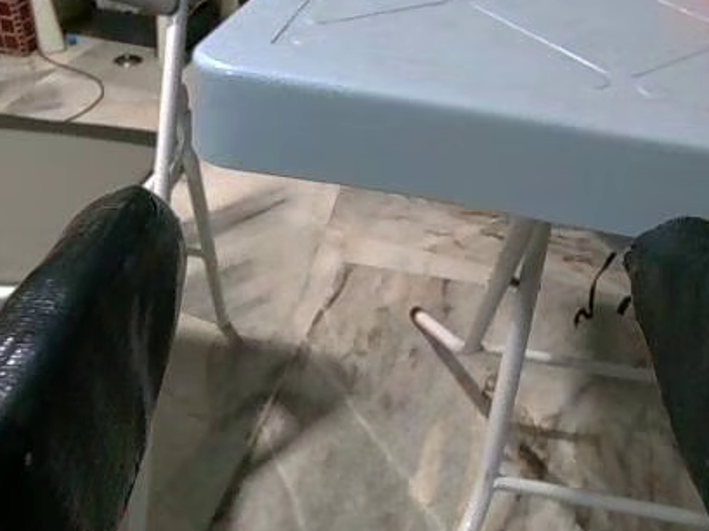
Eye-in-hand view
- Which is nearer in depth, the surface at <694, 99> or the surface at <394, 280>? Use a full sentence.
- Between the surface at <694, 99> and the surface at <394, 280>, the one more in the foreground is the surface at <694, 99>.
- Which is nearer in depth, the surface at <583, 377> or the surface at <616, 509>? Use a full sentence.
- Between the surface at <583, 377> and the surface at <616, 509>, the one more in the foreground is the surface at <616, 509>.
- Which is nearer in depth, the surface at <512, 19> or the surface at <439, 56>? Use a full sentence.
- Between the surface at <512, 19> and the surface at <439, 56>, the one more in the foreground is the surface at <439, 56>.
